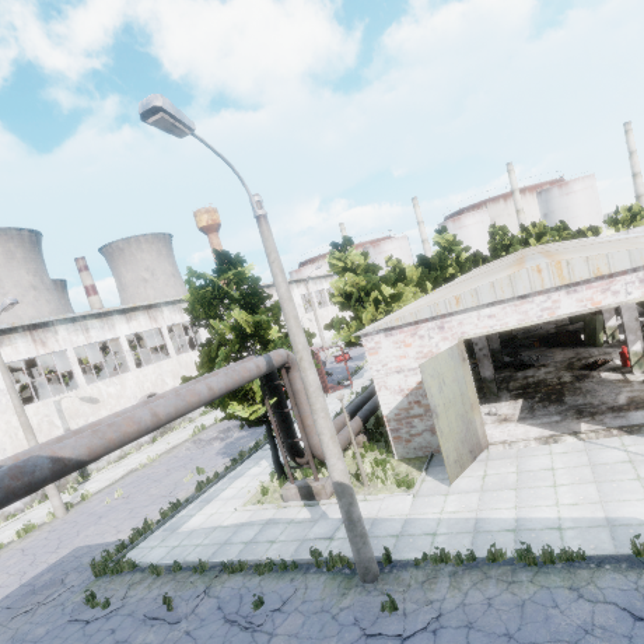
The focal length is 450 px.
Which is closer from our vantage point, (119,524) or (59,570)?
(59,570)

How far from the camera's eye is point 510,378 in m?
22.0

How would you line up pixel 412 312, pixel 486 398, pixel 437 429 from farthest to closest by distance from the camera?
pixel 486 398 > pixel 412 312 > pixel 437 429

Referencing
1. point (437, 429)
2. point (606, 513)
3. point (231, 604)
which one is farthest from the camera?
point (437, 429)

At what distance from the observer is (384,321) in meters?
16.8

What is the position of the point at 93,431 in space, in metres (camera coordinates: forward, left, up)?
(8.62, 4.27, -2.11)

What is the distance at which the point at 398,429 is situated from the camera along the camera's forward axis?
16309mm

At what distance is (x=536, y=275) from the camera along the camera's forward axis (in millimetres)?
13376

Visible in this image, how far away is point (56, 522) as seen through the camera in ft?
69.9

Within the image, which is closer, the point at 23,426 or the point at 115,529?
the point at 115,529

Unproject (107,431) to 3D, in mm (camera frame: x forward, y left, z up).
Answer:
(8749, 4074, -2148)

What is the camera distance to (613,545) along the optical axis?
8.59m

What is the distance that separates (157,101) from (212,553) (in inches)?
484

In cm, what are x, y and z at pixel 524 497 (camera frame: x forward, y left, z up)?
(1134, -545, -475)

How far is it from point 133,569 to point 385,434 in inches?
399

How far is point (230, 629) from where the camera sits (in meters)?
9.83

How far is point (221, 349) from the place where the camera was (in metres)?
16.0

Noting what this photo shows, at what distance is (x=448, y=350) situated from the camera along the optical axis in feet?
46.2

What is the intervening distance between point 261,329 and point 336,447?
850cm

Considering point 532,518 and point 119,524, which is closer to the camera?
point 532,518

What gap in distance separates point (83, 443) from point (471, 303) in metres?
11.3

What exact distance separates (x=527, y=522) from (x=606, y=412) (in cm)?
692

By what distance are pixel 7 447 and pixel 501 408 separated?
25682 millimetres
